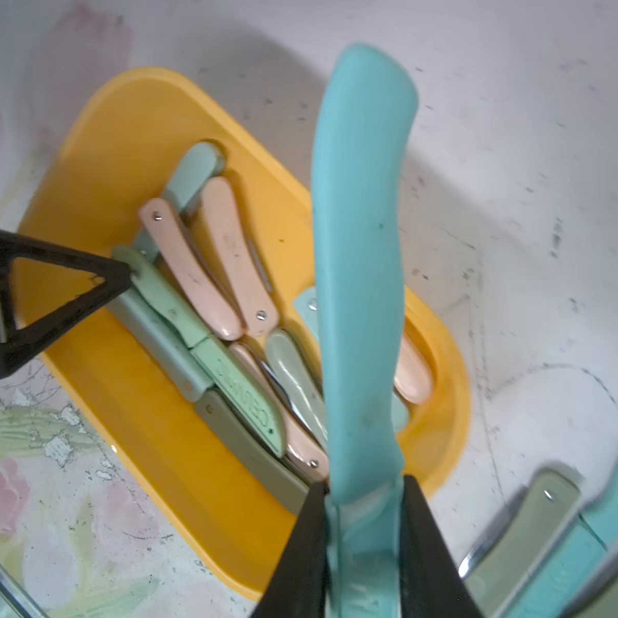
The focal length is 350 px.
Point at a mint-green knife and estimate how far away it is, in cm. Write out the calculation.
Pixel: (240, 390)
Opposite edges: (122, 246), (286, 445)
Span in the image = √((286 - 122)² + (445 - 246)²) = 258 px
Real span ≈ 16.3 cm
Depth = focal length · real span / span in the image = 350 · 16.3 / 258 = 22.1 cm
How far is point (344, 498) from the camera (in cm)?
8.2
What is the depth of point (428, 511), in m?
0.08
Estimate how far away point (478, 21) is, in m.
0.19
